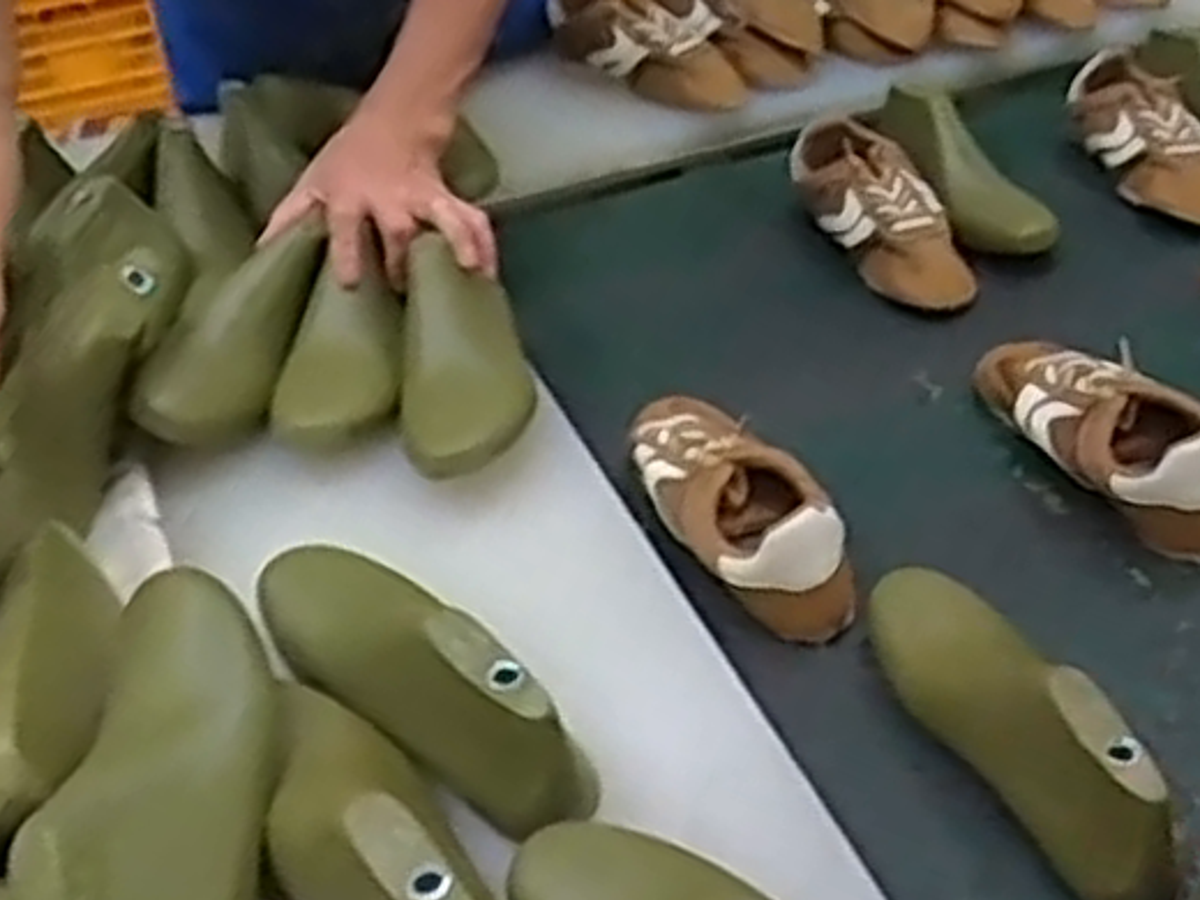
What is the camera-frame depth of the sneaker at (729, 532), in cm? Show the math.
Edge pixels: (643, 407), (854, 619)
Physical span parallel to the image plane ≈ 17.1 cm
Apparent span = √((854 − 643)² + (619 − 407)²) = 299 px
Focal length ≈ 1500 px
Distance = focal length × physical span ÷ apparent span = 1500 × 17.1 ÷ 299 = 85.8 cm
